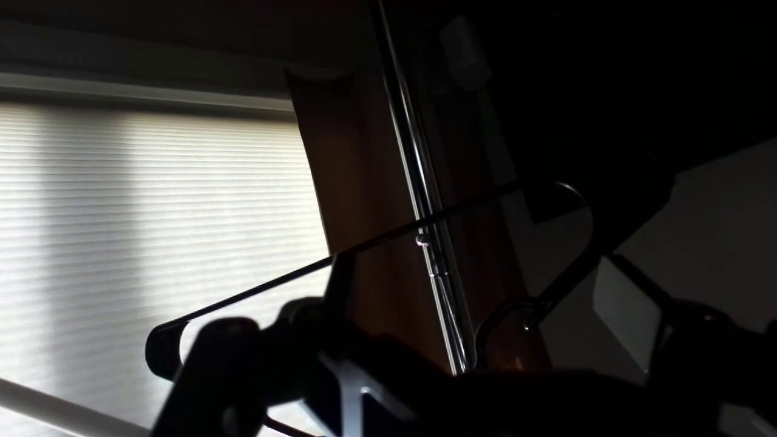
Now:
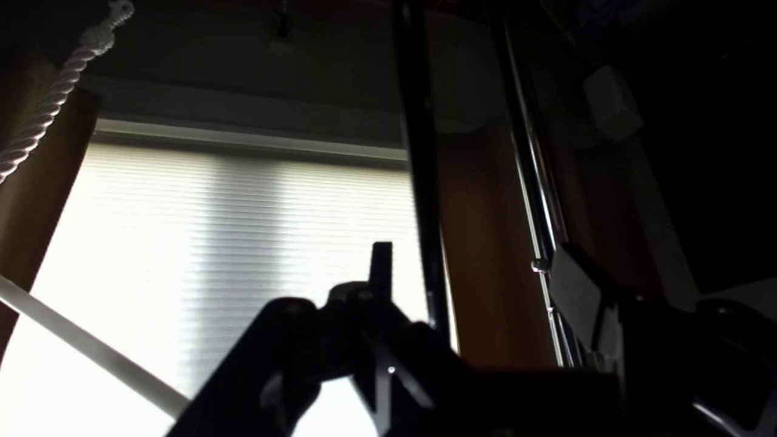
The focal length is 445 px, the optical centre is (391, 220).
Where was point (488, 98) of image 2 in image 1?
[351, 42]
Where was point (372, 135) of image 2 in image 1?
[231, 82]
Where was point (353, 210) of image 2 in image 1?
[218, 166]
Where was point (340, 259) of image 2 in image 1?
[209, 219]
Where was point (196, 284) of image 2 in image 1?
[37, 262]
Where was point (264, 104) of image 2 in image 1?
[94, 42]
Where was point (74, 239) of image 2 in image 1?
out of view
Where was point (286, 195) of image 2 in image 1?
[136, 152]
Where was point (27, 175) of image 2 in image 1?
out of view
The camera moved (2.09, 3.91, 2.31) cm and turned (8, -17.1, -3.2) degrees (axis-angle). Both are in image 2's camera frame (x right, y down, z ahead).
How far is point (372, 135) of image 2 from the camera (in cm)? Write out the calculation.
In image 1: (231, 82)
Lens distortion: small
Without the rotation = (231, 82) rotated by (-8, 17.1, 3.2) degrees = (379, 149)
Parallax in y = 149 - 135 = 14 px
Pixels from centre = 149 - 220 = -71 px
Depth = (focal length × move down - pixels from centre × move ahead) / parallax = (445 × 3.91 - (-71) × 2.31) / 14 = (1739.95 - (-164.01)) / 14 = 1903.96 / 14 = 136.0 cm
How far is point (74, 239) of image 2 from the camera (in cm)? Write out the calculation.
In image 1: out of view, so can't triangulate
Estimated depth ≈ 97.5 cm
